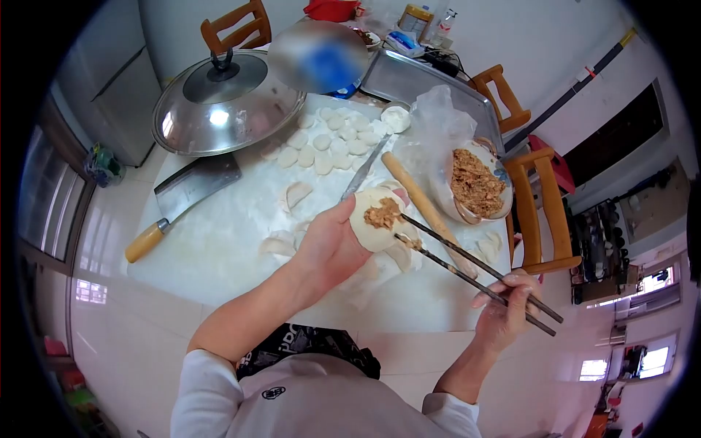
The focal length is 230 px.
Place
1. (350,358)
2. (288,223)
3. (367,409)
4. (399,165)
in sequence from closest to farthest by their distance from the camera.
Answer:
(367,409) → (288,223) → (399,165) → (350,358)

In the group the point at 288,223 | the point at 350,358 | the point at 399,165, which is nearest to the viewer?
the point at 288,223

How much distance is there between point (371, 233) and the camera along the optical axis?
0.264 m

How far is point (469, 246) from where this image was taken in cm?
41.2

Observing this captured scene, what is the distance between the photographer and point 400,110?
1.445ft

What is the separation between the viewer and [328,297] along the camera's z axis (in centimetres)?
31.3

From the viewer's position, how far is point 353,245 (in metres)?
0.257

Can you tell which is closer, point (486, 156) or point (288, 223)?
point (288, 223)

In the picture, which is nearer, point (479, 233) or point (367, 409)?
point (367, 409)

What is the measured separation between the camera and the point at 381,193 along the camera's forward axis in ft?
0.920

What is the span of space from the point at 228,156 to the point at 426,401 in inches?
22.47

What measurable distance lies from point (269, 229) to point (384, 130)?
1.012ft

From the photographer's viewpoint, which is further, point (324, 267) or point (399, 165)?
point (399, 165)

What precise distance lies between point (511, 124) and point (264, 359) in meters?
1.109

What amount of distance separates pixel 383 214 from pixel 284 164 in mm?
216

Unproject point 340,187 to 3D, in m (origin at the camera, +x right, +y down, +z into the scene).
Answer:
(-0.038, -0.072, 0.373)

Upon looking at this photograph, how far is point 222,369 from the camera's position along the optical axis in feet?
0.641

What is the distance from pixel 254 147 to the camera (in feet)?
1.167

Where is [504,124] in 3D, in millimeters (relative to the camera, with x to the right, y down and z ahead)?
(560, -420, 685)

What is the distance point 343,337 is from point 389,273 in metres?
0.292

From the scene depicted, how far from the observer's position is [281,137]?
0.374m

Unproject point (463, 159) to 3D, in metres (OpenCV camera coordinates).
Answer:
(0.208, -0.147, 0.414)

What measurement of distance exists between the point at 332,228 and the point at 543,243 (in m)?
1.797
